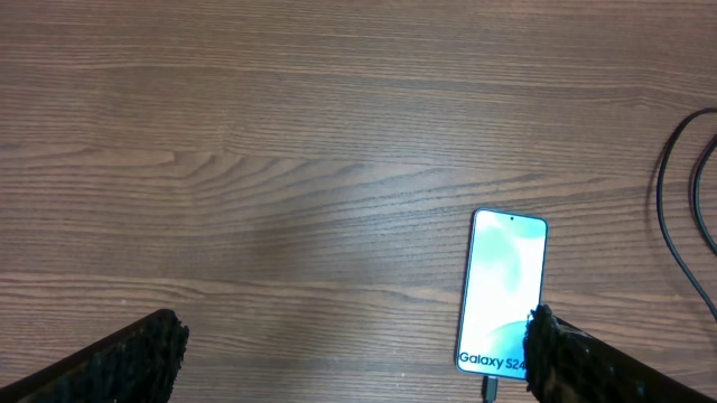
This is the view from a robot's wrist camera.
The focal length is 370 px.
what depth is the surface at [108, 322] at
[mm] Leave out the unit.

338

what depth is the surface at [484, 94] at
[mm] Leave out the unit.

382

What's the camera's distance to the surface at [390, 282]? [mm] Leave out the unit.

357

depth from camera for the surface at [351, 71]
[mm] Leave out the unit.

377

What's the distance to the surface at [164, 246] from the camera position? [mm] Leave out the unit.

348

